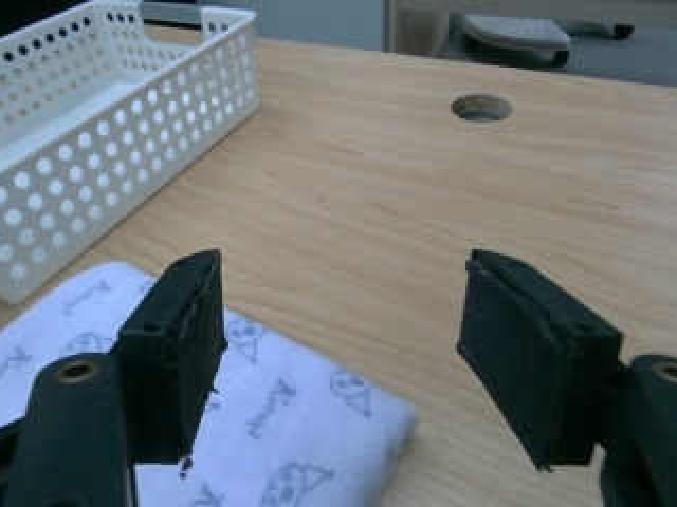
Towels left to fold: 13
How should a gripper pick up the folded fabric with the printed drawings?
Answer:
Pinch it gently but firmly near a folded edge so it stays folded as it is lifted.
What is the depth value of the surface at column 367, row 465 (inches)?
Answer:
6.4 inches
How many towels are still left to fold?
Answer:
13 towels
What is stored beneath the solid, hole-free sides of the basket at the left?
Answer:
The basket's sides aren't solid; they are covered in rows of round holes.
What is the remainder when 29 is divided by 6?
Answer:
The remainder is 5, because 6 times 4 is 24 and 29 minus 24 is 5.
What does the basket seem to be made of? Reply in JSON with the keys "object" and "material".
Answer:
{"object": "basket", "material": "plastic"}
